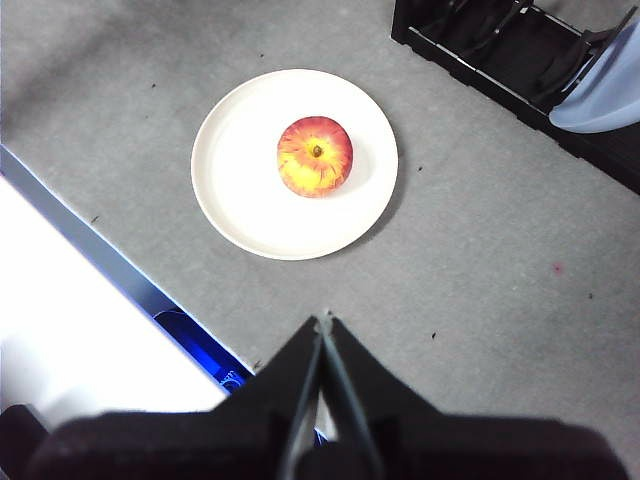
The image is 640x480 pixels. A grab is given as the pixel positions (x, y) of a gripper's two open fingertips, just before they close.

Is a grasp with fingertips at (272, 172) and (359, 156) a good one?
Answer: Yes

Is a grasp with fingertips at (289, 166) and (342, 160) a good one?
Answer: No

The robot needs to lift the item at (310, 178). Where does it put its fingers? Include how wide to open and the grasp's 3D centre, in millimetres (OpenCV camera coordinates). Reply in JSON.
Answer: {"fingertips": [[268, 169], [363, 157]], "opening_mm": 90, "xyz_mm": [-11, -71, 423]}

